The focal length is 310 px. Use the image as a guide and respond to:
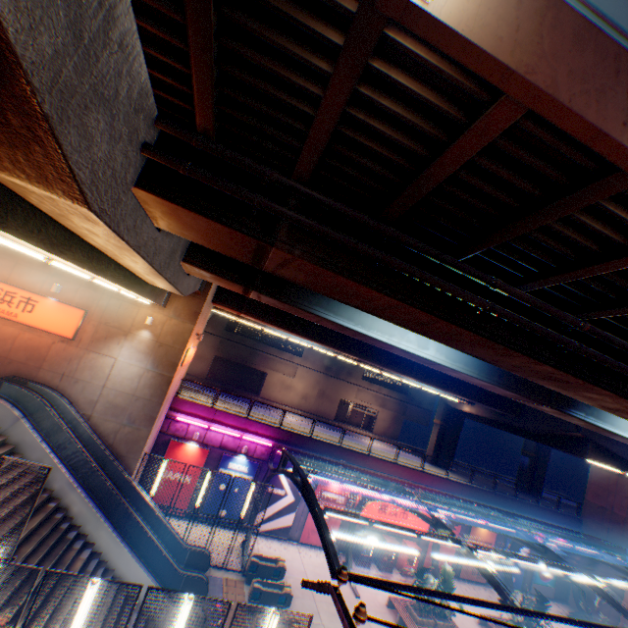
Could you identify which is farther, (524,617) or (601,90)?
(524,617)

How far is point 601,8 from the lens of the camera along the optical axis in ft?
11.2

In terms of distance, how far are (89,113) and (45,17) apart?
1016 mm

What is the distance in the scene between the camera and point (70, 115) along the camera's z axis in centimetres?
331

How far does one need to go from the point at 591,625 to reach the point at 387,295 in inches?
621

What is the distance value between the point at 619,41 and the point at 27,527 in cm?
1718

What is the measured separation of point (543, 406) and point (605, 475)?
76.9ft

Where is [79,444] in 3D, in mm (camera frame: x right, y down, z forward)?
(-10289, 5716, 13805)

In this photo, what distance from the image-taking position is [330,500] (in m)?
23.0

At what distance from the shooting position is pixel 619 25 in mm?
3461

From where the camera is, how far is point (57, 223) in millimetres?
6039

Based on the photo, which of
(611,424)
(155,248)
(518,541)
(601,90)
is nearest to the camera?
(601,90)

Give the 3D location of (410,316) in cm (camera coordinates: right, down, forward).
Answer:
(224, 6, 726)

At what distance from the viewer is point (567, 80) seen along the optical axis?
3240mm

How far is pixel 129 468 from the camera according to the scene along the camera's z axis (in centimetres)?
1633

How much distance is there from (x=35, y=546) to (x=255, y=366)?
3275cm

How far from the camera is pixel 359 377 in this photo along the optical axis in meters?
46.5

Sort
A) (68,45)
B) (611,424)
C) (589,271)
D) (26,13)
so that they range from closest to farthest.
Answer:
(26,13) < (68,45) < (589,271) < (611,424)

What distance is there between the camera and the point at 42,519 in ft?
35.3

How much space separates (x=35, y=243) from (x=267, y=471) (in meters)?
19.2

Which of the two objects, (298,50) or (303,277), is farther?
(303,277)

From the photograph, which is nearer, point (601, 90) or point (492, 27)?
point (492, 27)

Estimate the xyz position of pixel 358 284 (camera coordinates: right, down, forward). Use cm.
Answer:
(89, -60, 625)
